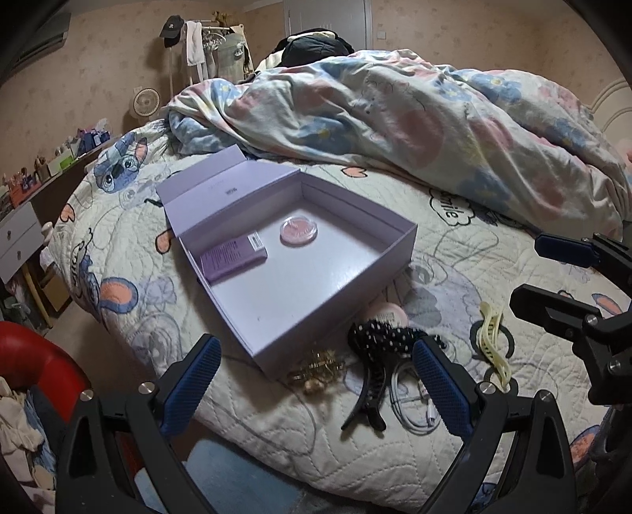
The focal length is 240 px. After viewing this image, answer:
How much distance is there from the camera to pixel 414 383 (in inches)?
8.03

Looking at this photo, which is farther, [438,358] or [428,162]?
[428,162]

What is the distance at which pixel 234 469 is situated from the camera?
16.0cm

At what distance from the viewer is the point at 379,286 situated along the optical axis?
0.862ft

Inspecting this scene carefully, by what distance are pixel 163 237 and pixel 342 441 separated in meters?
0.408

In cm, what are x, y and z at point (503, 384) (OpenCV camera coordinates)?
(20.3, 12.6, 17.9)

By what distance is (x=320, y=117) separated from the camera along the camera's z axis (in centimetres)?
50.3

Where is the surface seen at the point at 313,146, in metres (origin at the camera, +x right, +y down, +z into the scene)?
(-0.005, -0.283, 0.518)

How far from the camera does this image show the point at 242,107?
1.861 ft

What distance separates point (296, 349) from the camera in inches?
8.21

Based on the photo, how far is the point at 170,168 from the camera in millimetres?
561

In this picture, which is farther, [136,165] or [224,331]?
[136,165]

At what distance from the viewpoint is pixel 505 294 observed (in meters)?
0.263

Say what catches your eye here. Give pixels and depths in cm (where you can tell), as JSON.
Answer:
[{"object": "rumpled floral duvet", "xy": [415, 131], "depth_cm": 39.6}, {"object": "coiled white cable", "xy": [410, 403]}, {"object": "purple carton", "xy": [233, 257], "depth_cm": 31.4}, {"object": "black dotted hair clip", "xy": [379, 348], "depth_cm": 20.2}, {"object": "gold clip", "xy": [316, 372], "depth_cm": 19.4}, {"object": "round pink compact", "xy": [298, 231], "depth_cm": 34.2}]

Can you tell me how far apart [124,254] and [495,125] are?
2.486 ft

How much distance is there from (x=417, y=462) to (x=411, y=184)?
0.465m

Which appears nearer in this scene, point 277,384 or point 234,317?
point 277,384

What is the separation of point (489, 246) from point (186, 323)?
1.474ft
